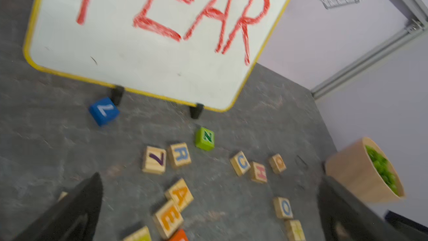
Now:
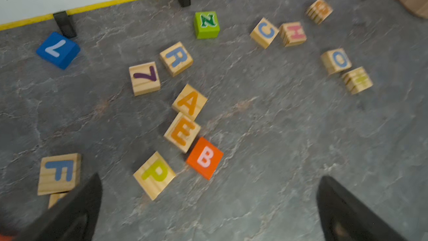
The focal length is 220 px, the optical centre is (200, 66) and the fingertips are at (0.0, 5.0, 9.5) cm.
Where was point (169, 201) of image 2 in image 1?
out of view
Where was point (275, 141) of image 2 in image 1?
out of view
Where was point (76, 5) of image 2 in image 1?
[129, 85]
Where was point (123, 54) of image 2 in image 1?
[143, 134]
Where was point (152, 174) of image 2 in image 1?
out of view
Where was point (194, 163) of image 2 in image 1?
out of view
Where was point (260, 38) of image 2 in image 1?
[237, 166]
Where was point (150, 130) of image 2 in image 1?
[143, 206]
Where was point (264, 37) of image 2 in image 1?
[240, 166]
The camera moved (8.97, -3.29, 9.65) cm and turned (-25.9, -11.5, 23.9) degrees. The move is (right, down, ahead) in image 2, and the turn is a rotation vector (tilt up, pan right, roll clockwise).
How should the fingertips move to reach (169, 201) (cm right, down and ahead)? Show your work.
In image 1: out of view, so can't triangulate
Depth by eye ≈ 22.1 cm
Right of the camera ≈ -3.1 cm
Down from the camera ≈ 12.8 cm
Offset = (right, down, depth) - fingertips = (-3.1, 12.8, 22.1) - (0.0, 5.0, 9.5) = (-3.1, 7.8, 12.6) cm
Between the fingers? no
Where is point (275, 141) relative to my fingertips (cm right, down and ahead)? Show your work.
In image 1: out of view, so can't triangulate
Depth by eye ≈ 26.6 cm
Right of the camera ≈ 9.0 cm
Down from the camera ≈ 8.5 cm
Offset = (right, down, depth) - fingertips = (9.0, 8.5, 26.6) - (0.0, 5.0, 9.5) = (9.0, 3.5, 17.1) cm
Between the fingers? no
